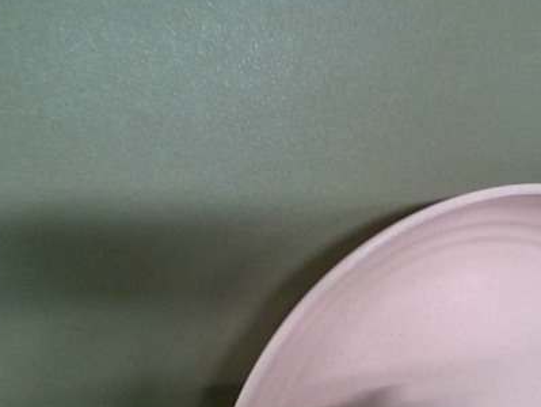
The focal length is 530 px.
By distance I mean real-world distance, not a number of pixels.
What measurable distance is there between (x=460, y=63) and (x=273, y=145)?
69 mm

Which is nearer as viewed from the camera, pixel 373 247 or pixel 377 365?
pixel 373 247

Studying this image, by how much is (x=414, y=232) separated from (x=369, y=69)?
0.053m

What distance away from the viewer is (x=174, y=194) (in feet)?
0.518

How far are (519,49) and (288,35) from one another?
81mm

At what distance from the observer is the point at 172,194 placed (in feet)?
0.517

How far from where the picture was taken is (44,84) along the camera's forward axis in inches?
5.88

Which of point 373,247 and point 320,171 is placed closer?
point 373,247

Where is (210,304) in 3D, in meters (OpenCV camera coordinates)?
(-0.018, 0.031, 0.163)

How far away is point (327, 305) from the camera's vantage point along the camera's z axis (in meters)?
0.158

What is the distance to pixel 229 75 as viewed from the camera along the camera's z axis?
157mm

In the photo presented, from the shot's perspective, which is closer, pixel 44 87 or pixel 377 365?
pixel 44 87

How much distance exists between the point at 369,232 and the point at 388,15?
0.069 metres

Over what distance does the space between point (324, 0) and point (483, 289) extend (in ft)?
0.357

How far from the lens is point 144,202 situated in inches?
6.16

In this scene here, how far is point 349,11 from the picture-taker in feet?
0.531

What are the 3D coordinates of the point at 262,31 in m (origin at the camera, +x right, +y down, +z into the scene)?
(-0.002, -0.050, 0.158)

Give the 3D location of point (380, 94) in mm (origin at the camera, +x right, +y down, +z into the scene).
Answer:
(35, -35, 166)

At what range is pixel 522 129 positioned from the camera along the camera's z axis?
0.177 meters

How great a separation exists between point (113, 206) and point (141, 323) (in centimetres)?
3.5

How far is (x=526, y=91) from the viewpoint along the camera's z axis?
176 millimetres
